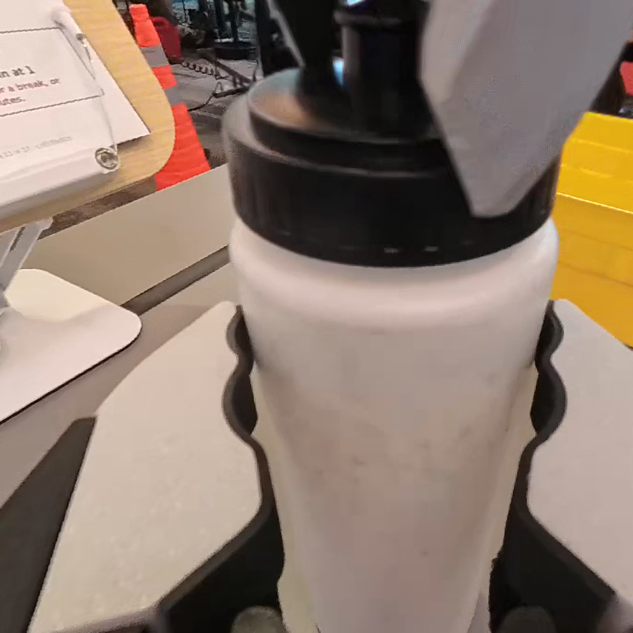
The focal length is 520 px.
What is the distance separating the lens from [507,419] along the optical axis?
0.378ft

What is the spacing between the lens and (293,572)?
9.35 inches

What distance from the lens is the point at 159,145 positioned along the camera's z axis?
1.183ft

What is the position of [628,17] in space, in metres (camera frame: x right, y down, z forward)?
(0.033, -0.031, 0.051)

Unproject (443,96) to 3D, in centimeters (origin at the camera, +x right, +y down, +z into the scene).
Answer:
(1.6, -2.7, 6.3)

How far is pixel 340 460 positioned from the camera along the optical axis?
0.378 ft

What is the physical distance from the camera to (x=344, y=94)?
9.2 cm

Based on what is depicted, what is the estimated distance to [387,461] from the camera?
11.0 centimetres

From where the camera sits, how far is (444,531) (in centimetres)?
12.8

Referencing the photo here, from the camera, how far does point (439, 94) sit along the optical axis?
0.207 ft

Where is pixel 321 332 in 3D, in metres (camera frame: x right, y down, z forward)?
(0.002, 0.003, 0.094)

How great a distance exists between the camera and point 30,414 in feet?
1.124
